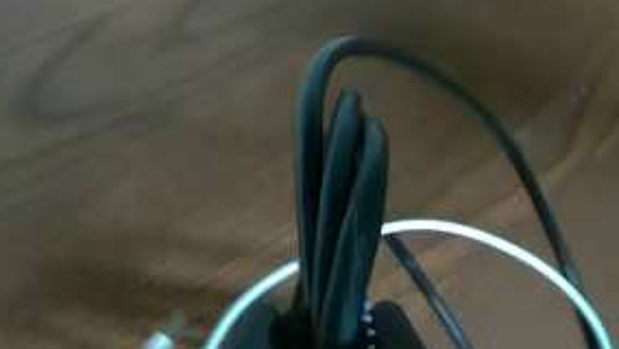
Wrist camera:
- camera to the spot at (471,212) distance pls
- 18.3 in.
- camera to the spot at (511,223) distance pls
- 18.3 in.
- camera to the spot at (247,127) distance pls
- 18.5 in.
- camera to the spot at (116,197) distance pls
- 17.3 in.
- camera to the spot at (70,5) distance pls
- 19.4 in.
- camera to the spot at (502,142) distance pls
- 19.3 in.
